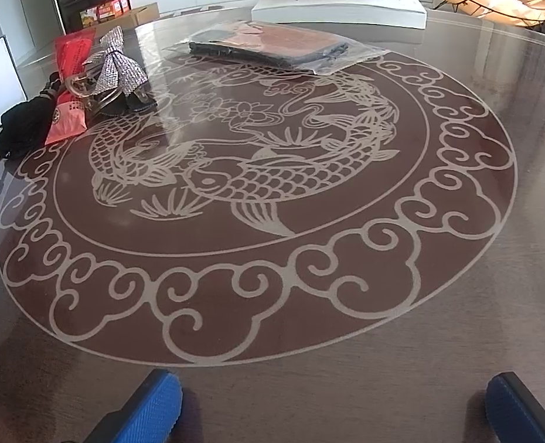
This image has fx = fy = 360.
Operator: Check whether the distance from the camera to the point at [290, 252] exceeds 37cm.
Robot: No.
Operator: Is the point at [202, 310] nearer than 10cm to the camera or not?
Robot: No.
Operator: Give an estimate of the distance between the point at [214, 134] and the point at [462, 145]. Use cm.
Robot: 15.2
